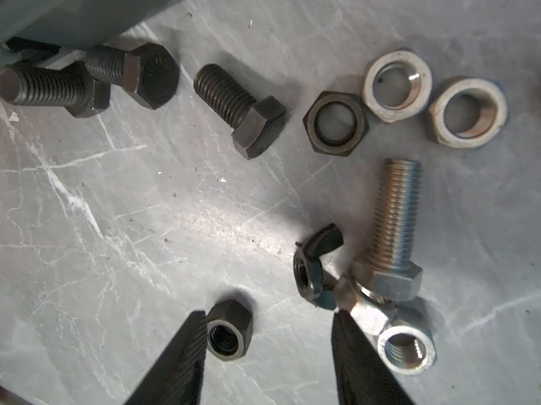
**What left/right and up/down correction puts the black nut at pixel 228,331 dead ahead of the jaws?**
That's 2.1 cm to the left and 5.5 cm down.

**Along the line the hand is pointing, how far ahead of the fingertips does the silver wing nut at pixel 306,274 lie?**
Still 3.2 cm.

**Forward distance along the gripper's pointing direction, fingertips to the black nut at pixel 228,331?**
3.6 cm in the pointing direction.

**How far should the hand move laterally to line up with the silver wing nut at pixel 306,274?**
1.9 cm to the right or so.

